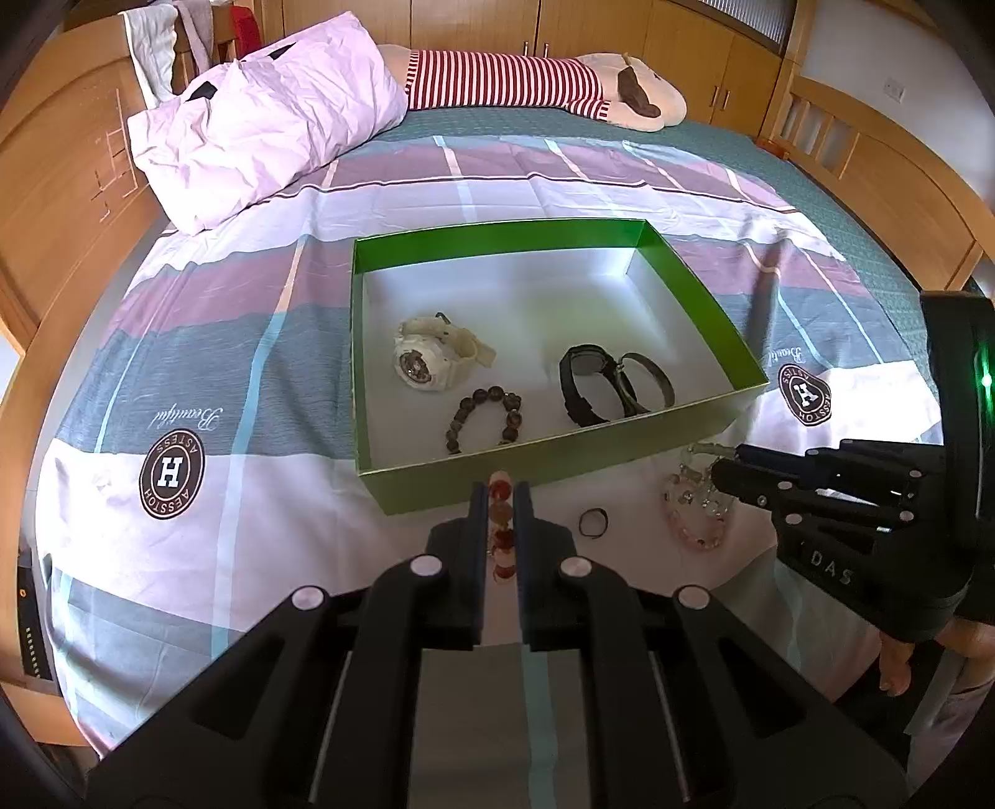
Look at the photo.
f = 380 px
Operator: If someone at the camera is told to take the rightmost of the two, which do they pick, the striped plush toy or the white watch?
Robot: the striped plush toy
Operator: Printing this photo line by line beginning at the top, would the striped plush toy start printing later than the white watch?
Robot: no
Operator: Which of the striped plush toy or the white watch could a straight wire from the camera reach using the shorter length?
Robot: the white watch
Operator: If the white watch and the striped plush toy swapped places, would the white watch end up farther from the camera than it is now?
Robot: yes
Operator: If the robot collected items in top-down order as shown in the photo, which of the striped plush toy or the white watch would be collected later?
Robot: the white watch
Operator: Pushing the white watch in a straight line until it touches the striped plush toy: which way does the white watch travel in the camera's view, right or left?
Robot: right
